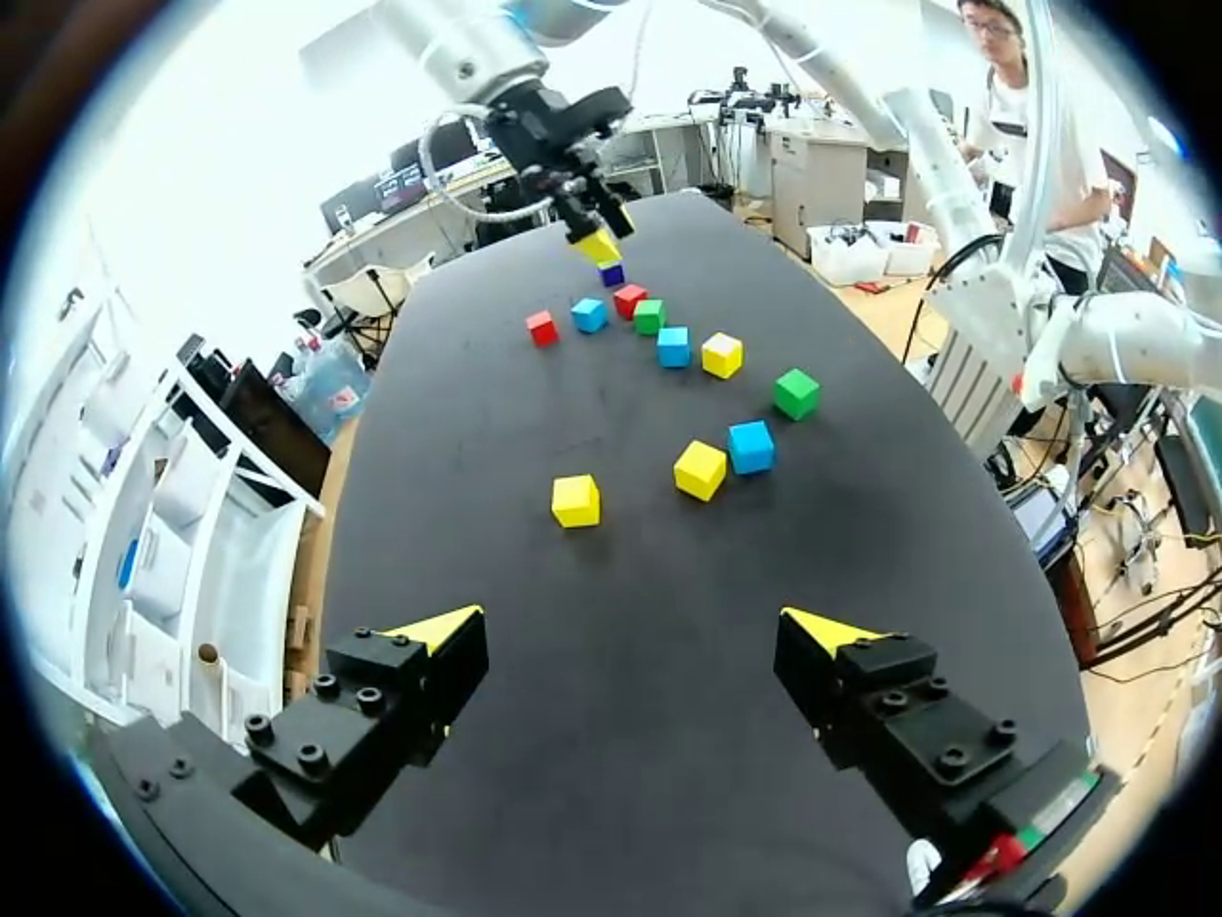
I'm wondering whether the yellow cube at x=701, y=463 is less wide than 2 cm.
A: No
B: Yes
A
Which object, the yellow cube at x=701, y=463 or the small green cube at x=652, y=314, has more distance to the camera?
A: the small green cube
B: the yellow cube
A
